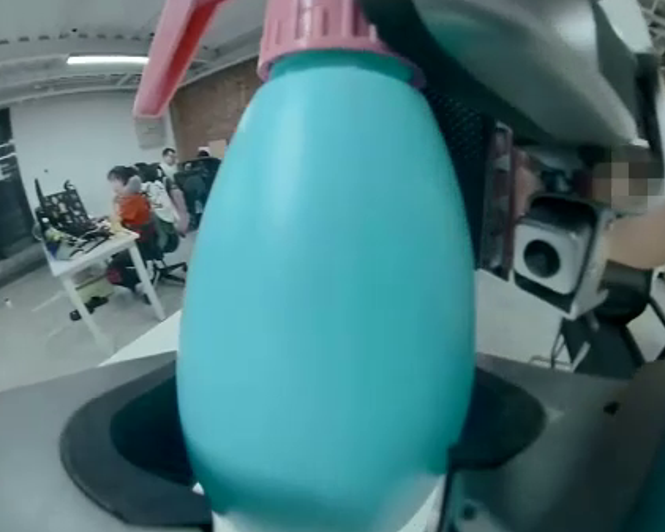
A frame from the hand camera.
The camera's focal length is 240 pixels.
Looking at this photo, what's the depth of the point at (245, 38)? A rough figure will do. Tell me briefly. In this image, the depth of the point at (245, 38) is roughly 2.5 m.
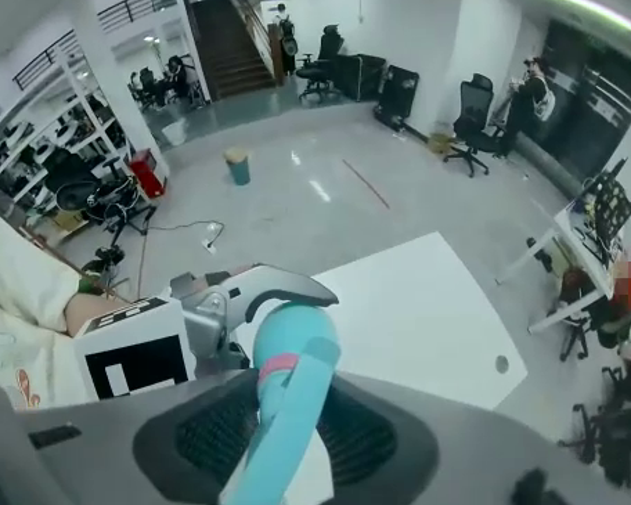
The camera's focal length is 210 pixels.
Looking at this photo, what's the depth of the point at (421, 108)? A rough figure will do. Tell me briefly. In this image, the depth of the point at (421, 108) is roughly 2.6 m.
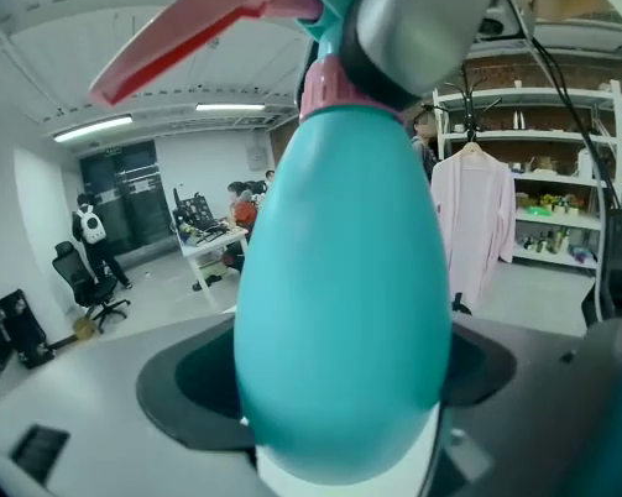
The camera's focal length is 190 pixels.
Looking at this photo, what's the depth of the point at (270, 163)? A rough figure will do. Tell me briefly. In this image, the depth of the point at (270, 163) is roughly 5.2 m.
